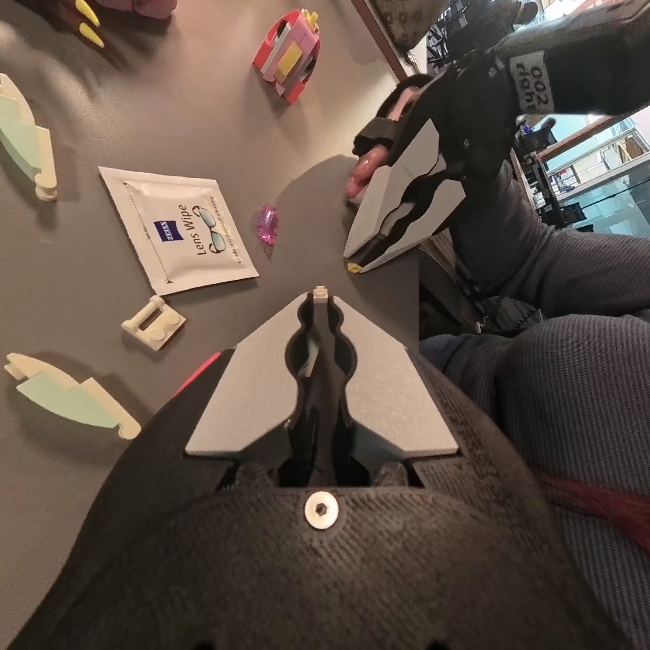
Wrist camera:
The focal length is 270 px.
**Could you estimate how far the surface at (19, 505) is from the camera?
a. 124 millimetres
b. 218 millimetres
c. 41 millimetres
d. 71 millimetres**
d

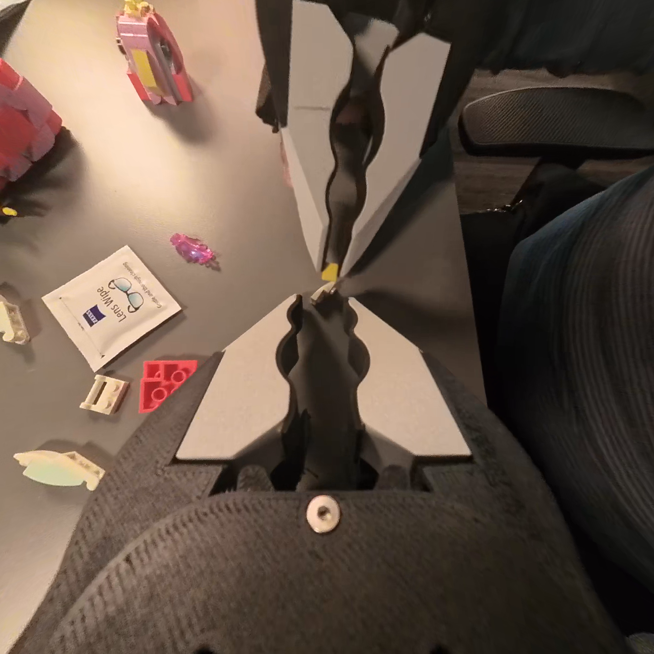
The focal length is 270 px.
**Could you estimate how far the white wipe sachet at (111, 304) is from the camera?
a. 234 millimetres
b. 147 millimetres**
b

